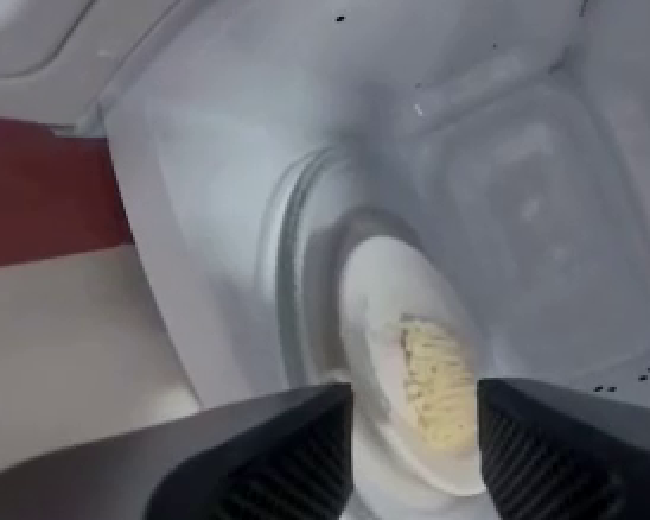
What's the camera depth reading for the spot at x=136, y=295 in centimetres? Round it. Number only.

13

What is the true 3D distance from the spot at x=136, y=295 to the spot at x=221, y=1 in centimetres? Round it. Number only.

10

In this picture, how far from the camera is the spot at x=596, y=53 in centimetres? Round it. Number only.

17

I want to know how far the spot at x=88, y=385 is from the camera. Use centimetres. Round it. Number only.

11

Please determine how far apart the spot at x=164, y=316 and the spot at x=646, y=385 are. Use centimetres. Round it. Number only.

34

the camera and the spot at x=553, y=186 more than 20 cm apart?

Yes

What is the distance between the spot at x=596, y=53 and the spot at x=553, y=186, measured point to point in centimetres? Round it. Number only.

12

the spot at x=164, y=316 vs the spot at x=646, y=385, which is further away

spot at x=646, y=385

